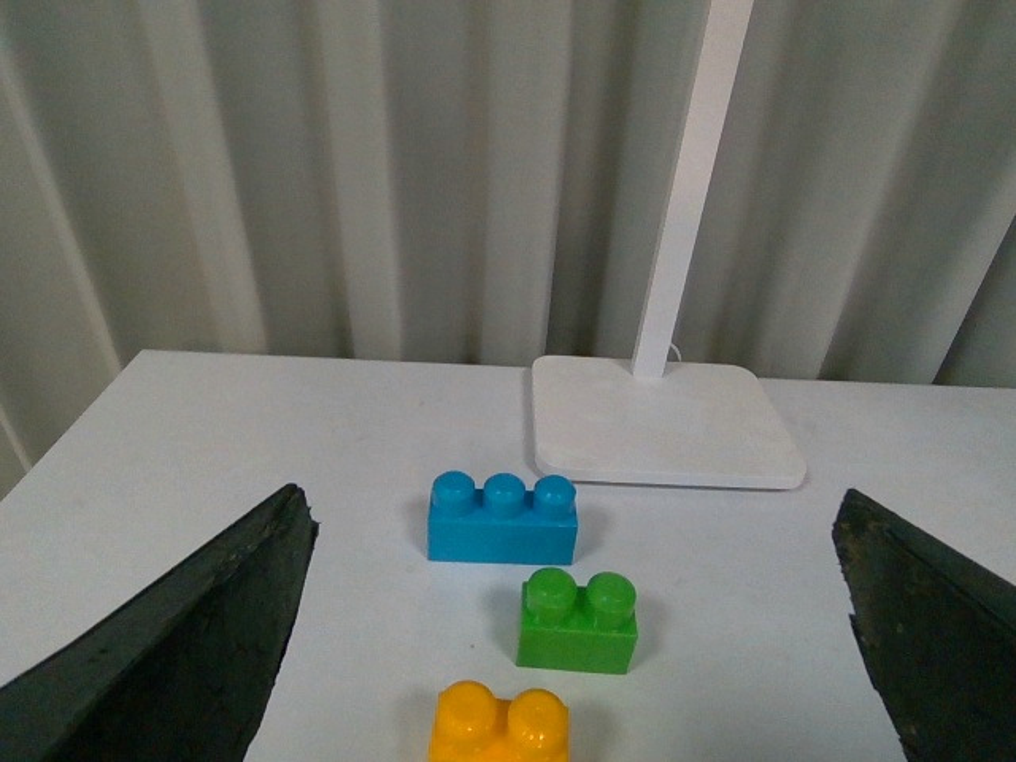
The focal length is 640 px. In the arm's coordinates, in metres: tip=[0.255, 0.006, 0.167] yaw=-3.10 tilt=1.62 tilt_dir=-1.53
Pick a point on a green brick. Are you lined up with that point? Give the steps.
Green brick: at (577, 627)
Where the gripper would land if it went straight down: below the image
Gap right in the image ≈ 0.035 m
Gap up in the image ≈ 0.164 m
Image right, in the arm's axes = (cos(yaw), sin(yaw)) = (cos(-3.10), sin(-3.10)) = (-0.999, -0.042)
Image up, in the arm's axes = (-sin(yaw), cos(yaw)) = (0.042, -0.999)
Move = gap right × image right + gap up × image up = 0.035 × (-0.999, -0.042) + 0.164 × (0.042, -0.999) = (-0.028, -0.165) m
Target = tip + move = (0.255, 0.006) + (-0.028, -0.165) = (0.227, -0.159) m
Length of the move = √((-0.028)² + (-0.165)²) = 0.167 m
Lined up (within 0.02 m)? 0.167 ≥ 0.02, so no
